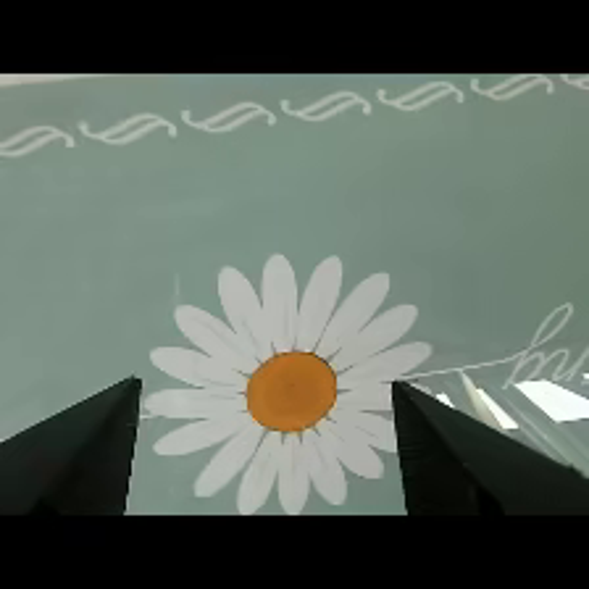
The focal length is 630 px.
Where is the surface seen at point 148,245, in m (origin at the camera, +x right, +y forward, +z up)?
(-0.046, 0.233, 0.022)

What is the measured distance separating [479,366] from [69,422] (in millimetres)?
214

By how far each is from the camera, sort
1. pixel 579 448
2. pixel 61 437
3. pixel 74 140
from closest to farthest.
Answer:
pixel 61 437 < pixel 74 140 < pixel 579 448

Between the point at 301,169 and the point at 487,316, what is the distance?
0.335 ft

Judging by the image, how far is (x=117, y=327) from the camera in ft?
0.790

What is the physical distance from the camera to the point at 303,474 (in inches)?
10.83

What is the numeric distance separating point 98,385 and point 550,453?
0.208 m

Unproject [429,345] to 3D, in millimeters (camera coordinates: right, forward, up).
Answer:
(65, 265, -17)

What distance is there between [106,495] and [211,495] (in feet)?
0.584

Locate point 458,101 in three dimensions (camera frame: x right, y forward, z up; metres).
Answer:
(0.069, 0.235, 0.076)

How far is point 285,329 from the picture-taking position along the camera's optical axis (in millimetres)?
252

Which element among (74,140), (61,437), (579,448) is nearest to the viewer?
(61,437)

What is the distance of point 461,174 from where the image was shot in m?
0.244

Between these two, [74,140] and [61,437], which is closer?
[61,437]

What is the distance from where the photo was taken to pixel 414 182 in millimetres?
242

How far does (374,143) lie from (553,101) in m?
0.071

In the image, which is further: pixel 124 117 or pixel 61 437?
pixel 124 117

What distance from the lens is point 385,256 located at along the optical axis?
9.82 inches

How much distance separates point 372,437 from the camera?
0.275 metres

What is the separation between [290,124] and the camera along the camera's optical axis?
8.97 inches

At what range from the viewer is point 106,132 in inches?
8.61

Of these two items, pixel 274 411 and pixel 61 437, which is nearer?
pixel 61 437

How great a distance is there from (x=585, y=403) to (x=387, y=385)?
0.096m
